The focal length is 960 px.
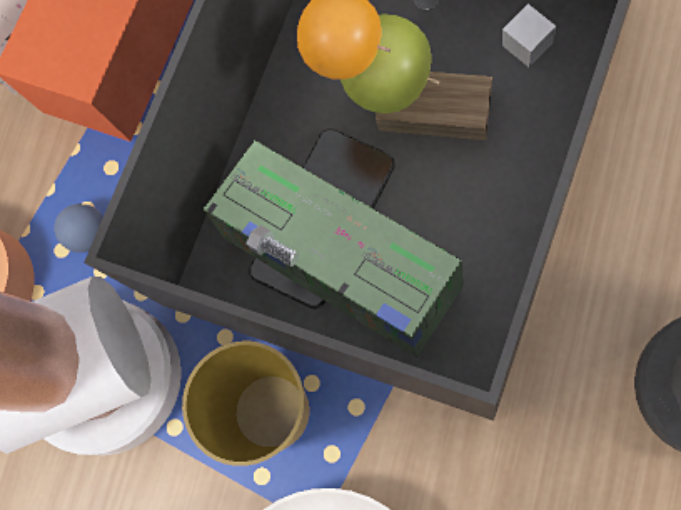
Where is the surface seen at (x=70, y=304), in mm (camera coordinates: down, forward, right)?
(35, 698, -192)

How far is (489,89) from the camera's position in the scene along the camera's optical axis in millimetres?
810

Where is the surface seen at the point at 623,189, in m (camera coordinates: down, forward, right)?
(-0.056, 0.807, 0.241)

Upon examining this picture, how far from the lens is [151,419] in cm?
78.8

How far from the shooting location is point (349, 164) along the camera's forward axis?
0.84 meters

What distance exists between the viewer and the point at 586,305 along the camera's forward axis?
31.06 inches

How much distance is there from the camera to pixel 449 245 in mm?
814

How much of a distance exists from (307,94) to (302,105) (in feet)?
0.04

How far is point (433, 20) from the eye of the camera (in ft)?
2.83

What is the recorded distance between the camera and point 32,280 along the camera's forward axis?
86.3 cm

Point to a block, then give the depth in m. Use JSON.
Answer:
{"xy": [528, 35], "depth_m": 0.813}

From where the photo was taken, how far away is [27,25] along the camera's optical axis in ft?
2.69
